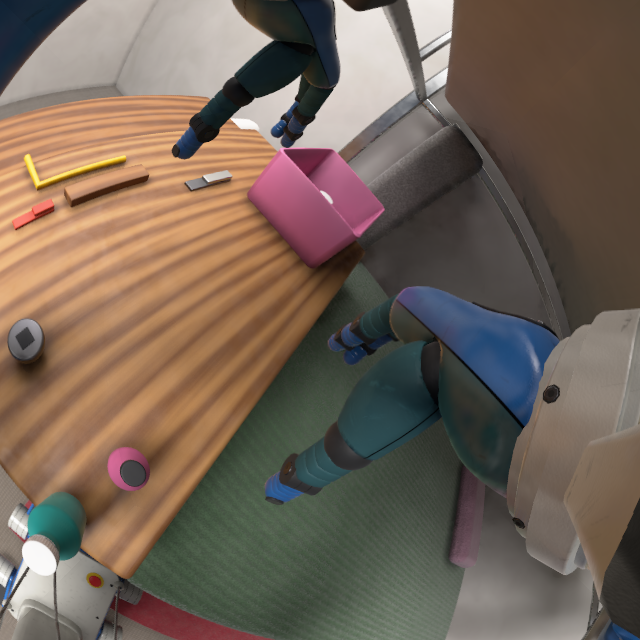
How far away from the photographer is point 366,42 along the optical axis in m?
0.78

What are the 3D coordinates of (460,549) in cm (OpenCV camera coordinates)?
(59.4, 97.0, 76.4)

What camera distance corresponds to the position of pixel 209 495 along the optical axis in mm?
427

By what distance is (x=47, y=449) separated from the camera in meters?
0.18

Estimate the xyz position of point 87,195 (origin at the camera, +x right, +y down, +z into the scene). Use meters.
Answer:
(-0.399, -0.214, 0.317)

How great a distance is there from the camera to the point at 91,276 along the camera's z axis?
308 millimetres

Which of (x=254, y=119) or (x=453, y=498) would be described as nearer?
(x=453, y=498)

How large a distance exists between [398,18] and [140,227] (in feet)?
1.84

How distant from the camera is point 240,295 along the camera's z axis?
1.643 feet

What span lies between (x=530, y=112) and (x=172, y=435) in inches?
28.75

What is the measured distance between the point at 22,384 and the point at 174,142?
2.081 ft

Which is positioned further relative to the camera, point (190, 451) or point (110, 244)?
point (110, 244)

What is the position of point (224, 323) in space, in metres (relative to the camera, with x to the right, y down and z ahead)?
(-0.164, 0.006, 0.451)

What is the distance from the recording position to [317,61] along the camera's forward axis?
0.12 metres

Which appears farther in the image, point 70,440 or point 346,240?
point 346,240

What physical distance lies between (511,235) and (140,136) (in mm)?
1467

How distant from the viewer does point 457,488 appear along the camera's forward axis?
41.69 inches

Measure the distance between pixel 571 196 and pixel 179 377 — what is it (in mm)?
732

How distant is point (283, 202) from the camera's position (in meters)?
0.60

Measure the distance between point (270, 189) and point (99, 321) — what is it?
18.57 inches

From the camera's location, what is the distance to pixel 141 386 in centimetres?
31.2

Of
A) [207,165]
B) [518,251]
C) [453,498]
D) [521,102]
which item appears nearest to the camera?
[521,102]

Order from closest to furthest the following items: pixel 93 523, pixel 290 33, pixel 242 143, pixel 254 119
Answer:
pixel 290 33 → pixel 93 523 → pixel 242 143 → pixel 254 119
